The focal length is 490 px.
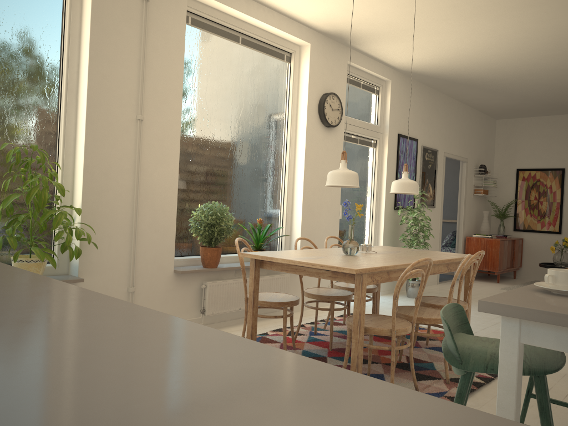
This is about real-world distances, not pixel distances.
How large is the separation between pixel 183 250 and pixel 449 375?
2.27 metres

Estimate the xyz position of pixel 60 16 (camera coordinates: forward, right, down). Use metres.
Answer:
(3.31, -1.51, -1.30)

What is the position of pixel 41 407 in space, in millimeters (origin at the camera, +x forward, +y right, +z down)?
(321, -158, 129)

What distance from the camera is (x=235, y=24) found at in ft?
14.6

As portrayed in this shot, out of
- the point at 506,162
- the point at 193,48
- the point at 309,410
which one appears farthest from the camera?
the point at 506,162

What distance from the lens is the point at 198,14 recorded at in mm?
4158

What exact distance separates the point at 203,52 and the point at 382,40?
6.83ft

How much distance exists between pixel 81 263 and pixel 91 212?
1.13 feet

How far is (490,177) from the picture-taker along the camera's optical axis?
865 centimetres

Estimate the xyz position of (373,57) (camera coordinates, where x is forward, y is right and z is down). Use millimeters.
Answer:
(5850, 1065, -1807)

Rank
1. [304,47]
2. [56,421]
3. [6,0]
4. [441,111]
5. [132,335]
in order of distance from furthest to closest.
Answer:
[441,111], [304,47], [6,0], [132,335], [56,421]

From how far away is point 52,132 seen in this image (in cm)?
331

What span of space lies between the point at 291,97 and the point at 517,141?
5.70m

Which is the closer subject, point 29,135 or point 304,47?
point 29,135

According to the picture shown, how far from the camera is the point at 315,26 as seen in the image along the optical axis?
4.95 meters

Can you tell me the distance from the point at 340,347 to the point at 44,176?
241cm

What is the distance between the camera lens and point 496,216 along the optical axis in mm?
8924

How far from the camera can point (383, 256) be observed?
344 cm

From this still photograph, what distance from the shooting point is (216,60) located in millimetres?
4337

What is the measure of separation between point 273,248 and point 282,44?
206 cm

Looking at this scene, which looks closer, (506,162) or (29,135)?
(29,135)

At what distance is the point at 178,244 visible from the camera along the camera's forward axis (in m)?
4.12

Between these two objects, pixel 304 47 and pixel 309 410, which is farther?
pixel 304 47
